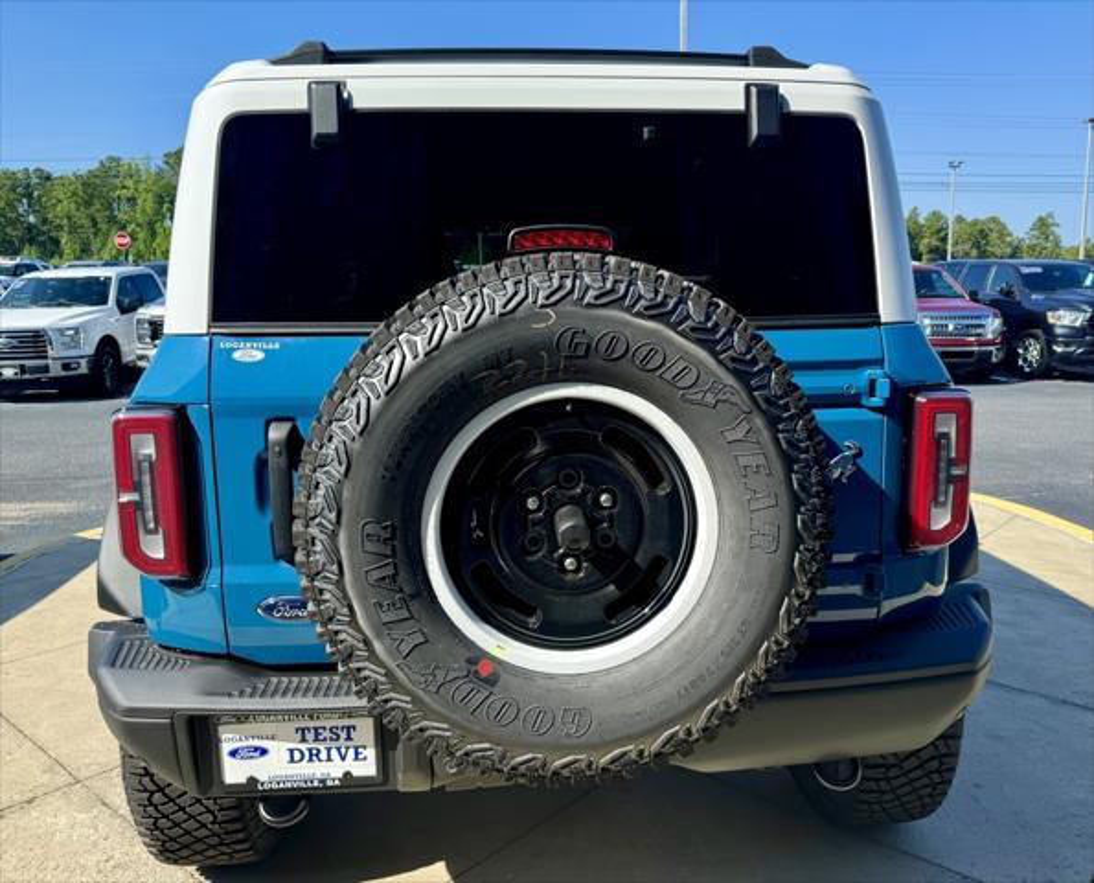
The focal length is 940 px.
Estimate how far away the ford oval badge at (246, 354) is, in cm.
213.1
